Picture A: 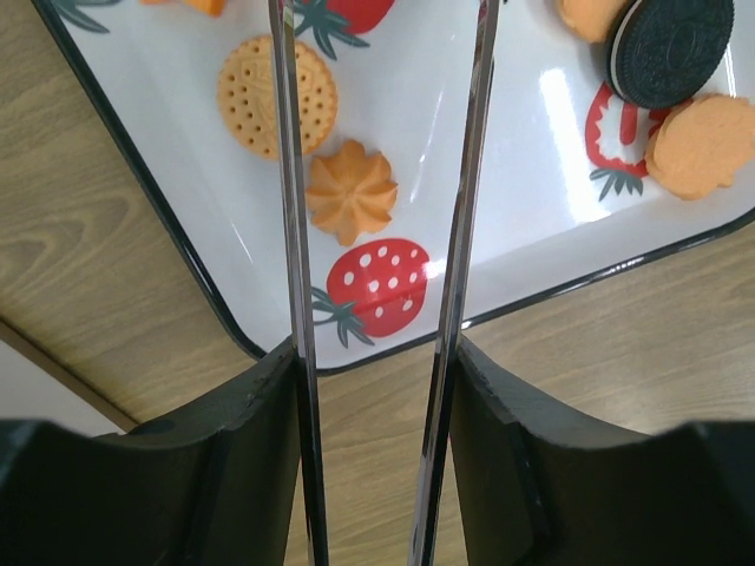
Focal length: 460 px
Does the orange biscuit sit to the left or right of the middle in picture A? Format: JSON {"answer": "left"}
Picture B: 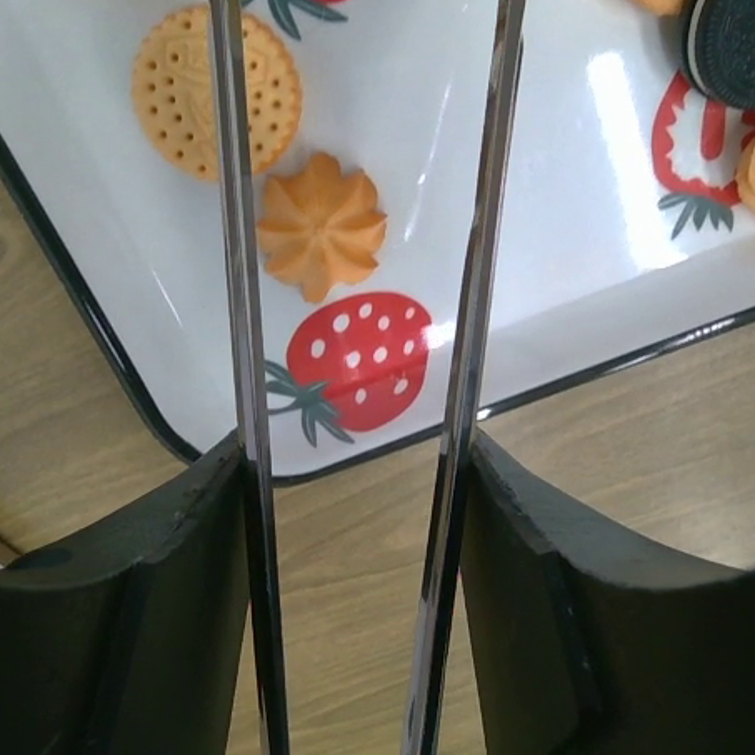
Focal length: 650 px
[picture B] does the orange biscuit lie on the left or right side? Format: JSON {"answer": "left"}
